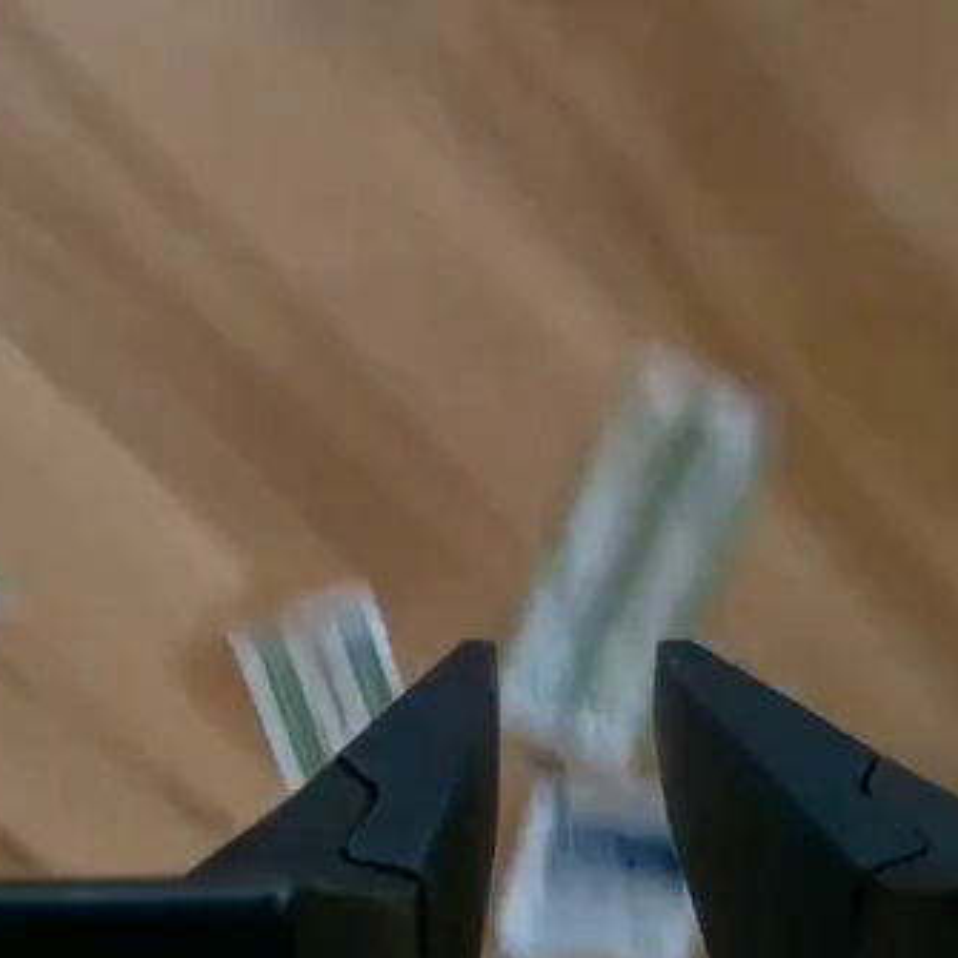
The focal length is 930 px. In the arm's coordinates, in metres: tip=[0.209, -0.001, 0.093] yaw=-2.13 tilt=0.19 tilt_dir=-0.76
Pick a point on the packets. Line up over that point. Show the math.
Packets: at (633, 559)
Going straight down, the gripper lands at: (528, 517)
Gap right in the picture ≈ 0.024 m
Gap up in the picture ≈ -0.011 m
Picture right, in the arm's axes = (cos(yaw), sin(yaw)) = (cos(-2.13), sin(-2.13)) = (-0.531, -0.848)
Picture up, in the arm's axes = (-sin(yaw), cos(yaw)) = (0.848, -0.531)
Move = gap right * picture right + gap up * picture up = 0.024 * (-0.531, -0.848) + (-0.011) * (0.848, -0.531) = (-0.022, -0.015) m
New position = tip + move = (0.209, -0.001) + (-0.022, -0.015) = (0.187, -0.016) m
Distance to move = sqrt((-0.022)^2 + (-0.015)^2) = 0.027 m
Lined up already (within 0.02 m)? 0.027 >= 0.02, so no
